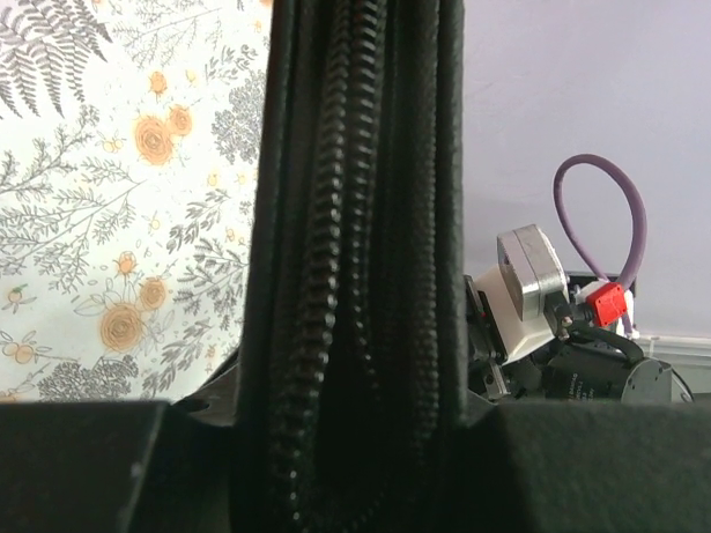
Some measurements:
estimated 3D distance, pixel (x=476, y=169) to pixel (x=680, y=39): 0.295 metres
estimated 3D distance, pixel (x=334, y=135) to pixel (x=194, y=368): 0.434 metres
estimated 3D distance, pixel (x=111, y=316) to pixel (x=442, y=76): 0.380 metres
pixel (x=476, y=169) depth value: 0.733 metres
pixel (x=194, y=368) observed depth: 0.456 metres
